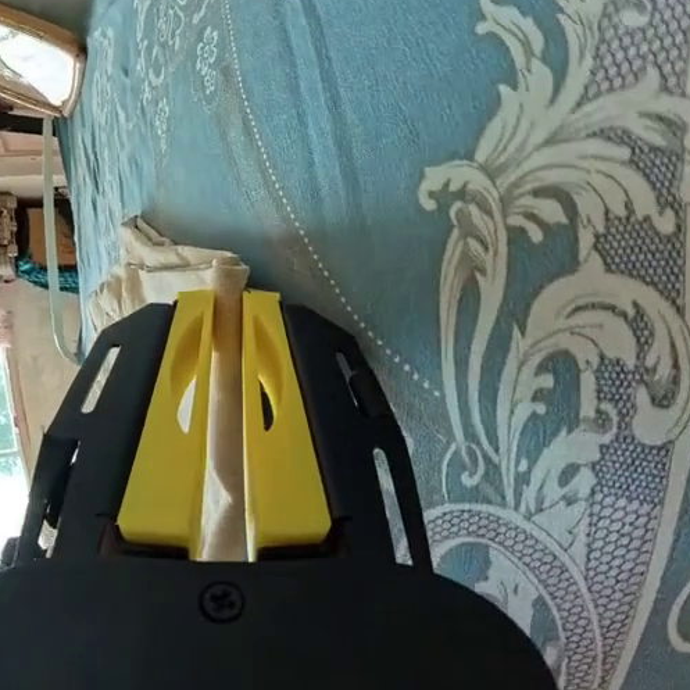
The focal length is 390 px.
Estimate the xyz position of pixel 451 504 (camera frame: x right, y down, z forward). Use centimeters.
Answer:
(4.8, 6.7, 16.1)

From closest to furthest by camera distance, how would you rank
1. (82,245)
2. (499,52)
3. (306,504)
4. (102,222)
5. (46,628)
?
(46,628) → (306,504) → (499,52) → (102,222) → (82,245)

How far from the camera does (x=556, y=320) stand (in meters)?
0.122

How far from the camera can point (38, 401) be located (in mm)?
2897

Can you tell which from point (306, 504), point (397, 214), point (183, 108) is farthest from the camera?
point (183, 108)

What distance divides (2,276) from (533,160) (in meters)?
3.270

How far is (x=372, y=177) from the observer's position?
167mm

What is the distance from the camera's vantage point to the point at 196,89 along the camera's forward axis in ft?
0.897

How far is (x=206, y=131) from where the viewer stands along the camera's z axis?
10.80 inches

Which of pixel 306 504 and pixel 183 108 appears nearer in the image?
pixel 306 504

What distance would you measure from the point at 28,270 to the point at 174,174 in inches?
114.84

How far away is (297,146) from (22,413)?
13.178 feet

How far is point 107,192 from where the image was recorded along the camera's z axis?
2.067 ft

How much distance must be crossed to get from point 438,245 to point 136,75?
20.56 inches

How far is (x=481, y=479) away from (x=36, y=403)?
158.83 inches

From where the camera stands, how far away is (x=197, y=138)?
0.941 ft

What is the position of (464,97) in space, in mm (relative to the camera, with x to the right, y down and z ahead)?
(51, -89, 129)

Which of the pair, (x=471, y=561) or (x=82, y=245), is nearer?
(x=471, y=561)

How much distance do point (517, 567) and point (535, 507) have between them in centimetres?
2.8

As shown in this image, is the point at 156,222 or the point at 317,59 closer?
the point at 317,59

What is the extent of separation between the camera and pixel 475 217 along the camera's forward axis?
5.38 inches

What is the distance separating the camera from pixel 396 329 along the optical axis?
6.76 inches

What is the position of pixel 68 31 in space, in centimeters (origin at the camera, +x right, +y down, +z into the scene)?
(-69.5, -87.1, 65.2)
